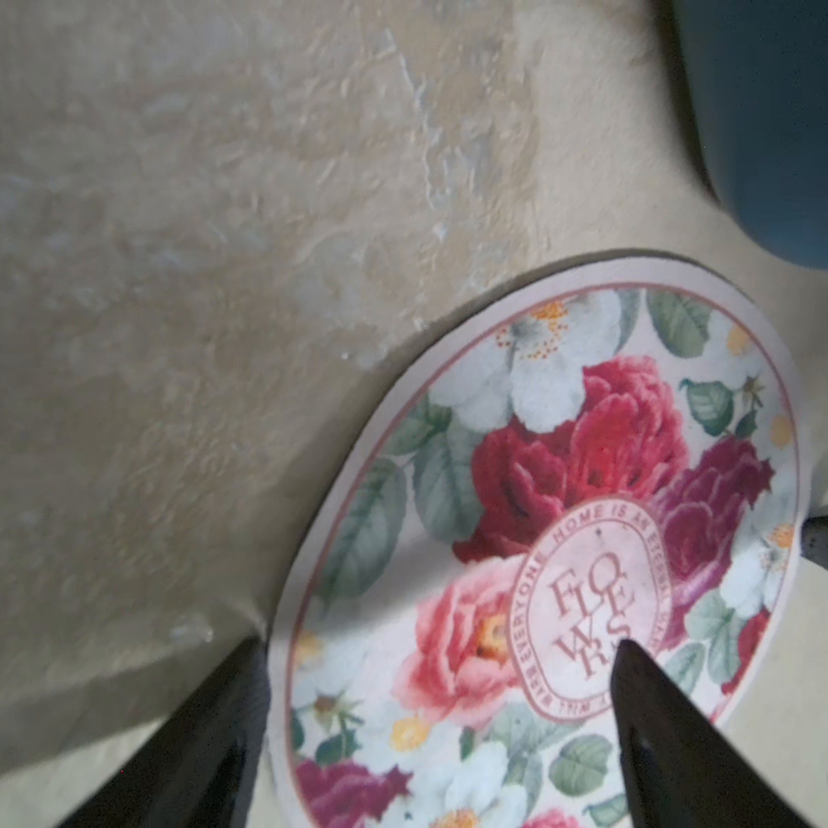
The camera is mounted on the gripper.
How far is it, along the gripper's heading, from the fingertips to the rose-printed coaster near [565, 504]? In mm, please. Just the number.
28
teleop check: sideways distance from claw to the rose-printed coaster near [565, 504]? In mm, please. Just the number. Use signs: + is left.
-26
